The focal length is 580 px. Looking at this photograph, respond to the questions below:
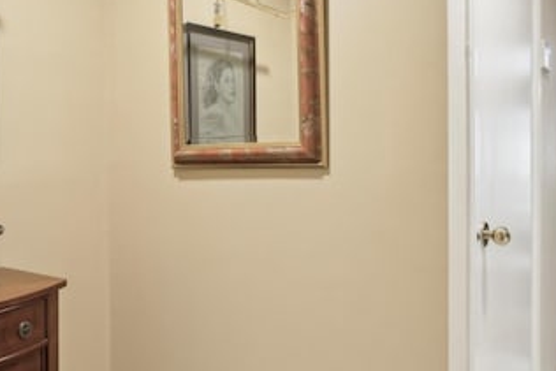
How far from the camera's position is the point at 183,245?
2020mm

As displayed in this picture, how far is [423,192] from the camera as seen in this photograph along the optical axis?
1505 mm

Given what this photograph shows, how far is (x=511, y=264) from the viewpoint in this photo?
1.93 meters

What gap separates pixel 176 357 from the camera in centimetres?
205

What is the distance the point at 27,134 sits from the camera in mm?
1973

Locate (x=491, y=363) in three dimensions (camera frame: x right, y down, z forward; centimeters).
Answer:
(64, 52, 172)

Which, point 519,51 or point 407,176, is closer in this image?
point 407,176

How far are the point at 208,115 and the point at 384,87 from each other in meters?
0.63

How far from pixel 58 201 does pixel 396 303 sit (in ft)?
4.04

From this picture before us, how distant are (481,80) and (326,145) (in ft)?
1.53

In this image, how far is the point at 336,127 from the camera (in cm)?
164

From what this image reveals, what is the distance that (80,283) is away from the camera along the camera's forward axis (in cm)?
217

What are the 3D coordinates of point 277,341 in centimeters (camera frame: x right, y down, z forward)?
(0, 47, 180)

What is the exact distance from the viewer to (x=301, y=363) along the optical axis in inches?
69.0

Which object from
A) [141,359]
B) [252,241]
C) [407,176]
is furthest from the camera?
[141,359]

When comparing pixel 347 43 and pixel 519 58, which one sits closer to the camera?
pixel 347 43

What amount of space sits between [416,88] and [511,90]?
1.94 ft

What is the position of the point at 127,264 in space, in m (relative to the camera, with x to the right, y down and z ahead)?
(-0.55, 0.29, 2.19)

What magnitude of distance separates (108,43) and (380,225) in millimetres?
1286

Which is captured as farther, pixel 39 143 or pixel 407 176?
pixel 39 143

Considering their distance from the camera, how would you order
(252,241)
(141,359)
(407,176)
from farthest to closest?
(141,359) → (252,241) → (407,176)

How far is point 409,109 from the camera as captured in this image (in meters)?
1.52

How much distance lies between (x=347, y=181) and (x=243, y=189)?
0.37m
